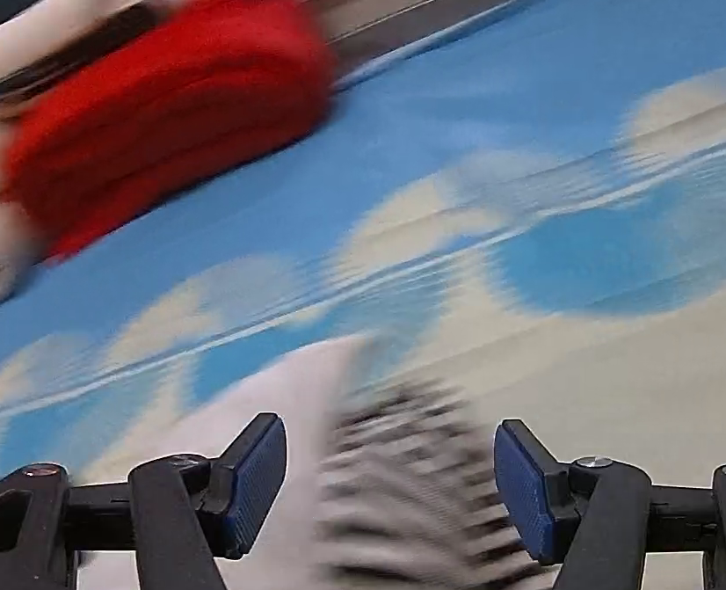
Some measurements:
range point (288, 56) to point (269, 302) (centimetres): 44.5
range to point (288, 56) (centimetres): 89.8
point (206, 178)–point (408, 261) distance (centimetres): 55.0
